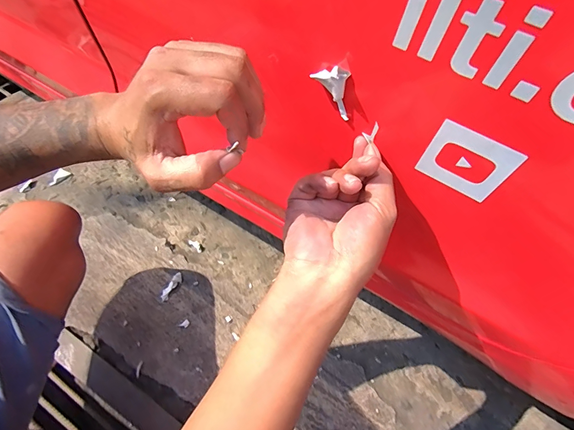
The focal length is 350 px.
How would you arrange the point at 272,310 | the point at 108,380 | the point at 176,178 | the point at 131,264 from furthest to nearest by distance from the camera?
the point at 131,264, the point at 108,380, the point at 272,310, the point at 176,178

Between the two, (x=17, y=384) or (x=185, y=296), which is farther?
(x=185, y=296)

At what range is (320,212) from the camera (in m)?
0.281

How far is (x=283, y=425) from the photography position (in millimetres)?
236

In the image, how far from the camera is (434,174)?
10.71 inches

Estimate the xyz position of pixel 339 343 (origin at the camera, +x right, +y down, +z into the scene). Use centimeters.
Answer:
(9.9, 24.4, 67.6)

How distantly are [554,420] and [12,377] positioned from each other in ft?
2.794

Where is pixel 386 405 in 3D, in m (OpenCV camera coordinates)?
(0.172, 0.333, 0.623)

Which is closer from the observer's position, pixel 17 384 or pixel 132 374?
pixel 17 384

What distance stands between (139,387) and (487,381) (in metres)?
0.638

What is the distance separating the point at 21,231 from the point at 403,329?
665 millimetres

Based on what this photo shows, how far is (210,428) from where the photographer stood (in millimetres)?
239

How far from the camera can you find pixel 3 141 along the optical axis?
0.232m

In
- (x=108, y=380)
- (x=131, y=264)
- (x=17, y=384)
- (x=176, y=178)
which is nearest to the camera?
(x=176, y=178)

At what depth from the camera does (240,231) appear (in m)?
0.801

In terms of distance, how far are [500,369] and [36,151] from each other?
1.767 ft

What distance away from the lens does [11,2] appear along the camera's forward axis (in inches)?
48.30

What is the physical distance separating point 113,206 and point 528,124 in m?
0.778

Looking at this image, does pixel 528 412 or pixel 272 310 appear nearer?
pixel 272 310

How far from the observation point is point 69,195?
779mm

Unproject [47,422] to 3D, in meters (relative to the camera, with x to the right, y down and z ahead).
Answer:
(-0.406, 0.353, 0.583)

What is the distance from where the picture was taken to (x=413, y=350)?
0.685 metres

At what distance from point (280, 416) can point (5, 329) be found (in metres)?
0.360
